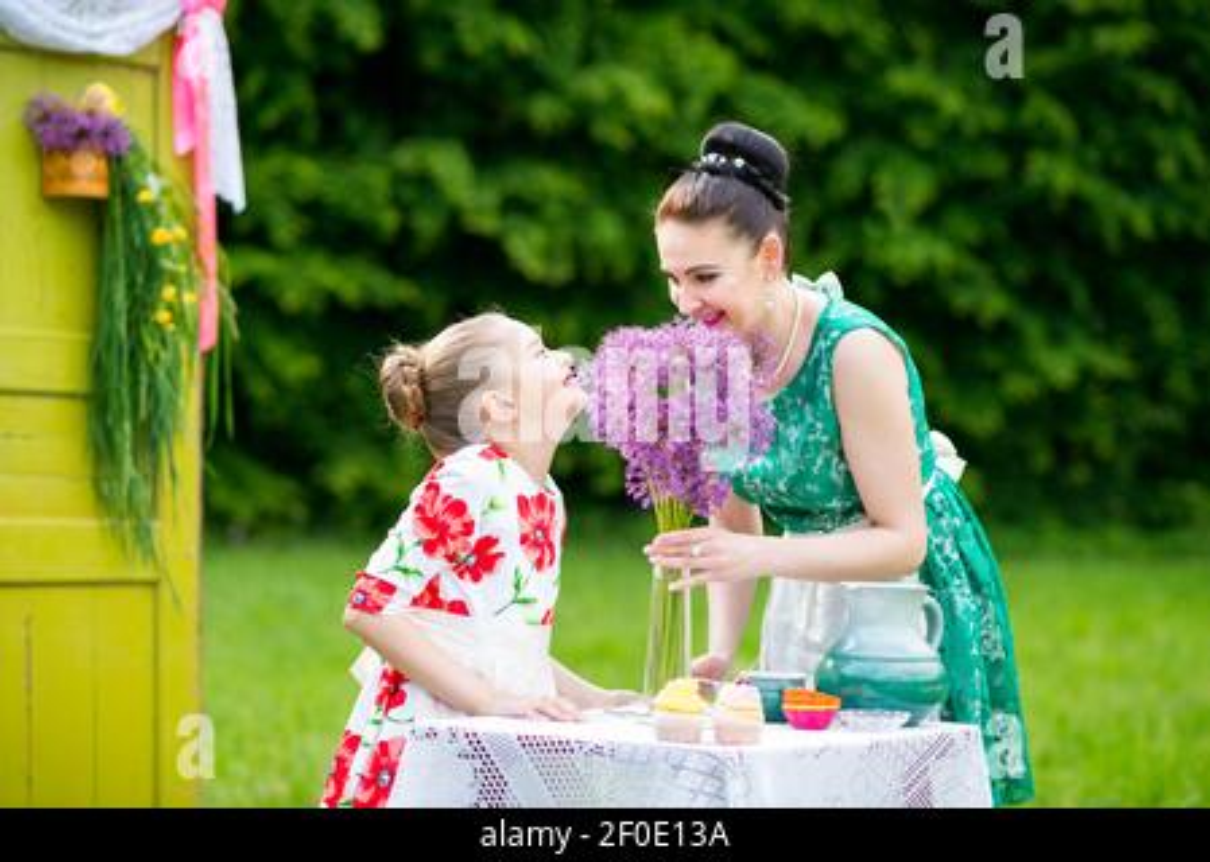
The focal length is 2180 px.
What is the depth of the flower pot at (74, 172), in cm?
509.8
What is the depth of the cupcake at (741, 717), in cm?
292.6
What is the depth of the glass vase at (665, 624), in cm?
318.2
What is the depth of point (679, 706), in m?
2.956
